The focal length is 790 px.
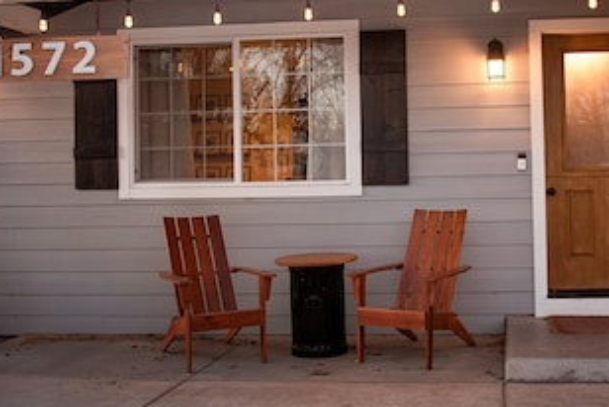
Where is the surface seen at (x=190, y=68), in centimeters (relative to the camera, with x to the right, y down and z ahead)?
(-79, -96, 567)

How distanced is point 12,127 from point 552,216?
3.84m

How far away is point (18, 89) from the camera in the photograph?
5938 mm

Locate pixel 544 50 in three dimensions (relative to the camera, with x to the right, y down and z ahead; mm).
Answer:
(1583, -1012, 5028)

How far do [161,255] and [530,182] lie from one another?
2.58 meters

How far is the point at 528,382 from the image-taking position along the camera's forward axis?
3.99 meters

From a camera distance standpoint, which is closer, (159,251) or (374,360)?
(374,360)

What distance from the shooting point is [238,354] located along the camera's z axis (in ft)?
16.4

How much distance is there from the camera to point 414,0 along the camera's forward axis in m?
5.16

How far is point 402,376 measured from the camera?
14.1ft

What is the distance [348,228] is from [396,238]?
1.07 feet

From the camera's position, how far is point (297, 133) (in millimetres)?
5475

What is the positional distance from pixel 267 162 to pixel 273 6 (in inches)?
42.0

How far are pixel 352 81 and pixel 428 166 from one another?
760 mm

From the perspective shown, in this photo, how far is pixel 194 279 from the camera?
4916 millimetres

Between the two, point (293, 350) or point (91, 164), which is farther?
point (91, 164)

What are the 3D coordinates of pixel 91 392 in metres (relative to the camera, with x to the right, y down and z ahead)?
(-1.07, 0.96, 4.31)

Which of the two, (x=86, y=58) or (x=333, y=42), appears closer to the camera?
(x=86, y=58)

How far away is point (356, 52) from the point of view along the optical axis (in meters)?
5.23

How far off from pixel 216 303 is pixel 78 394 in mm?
1026

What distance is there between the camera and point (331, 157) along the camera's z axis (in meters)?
5.43
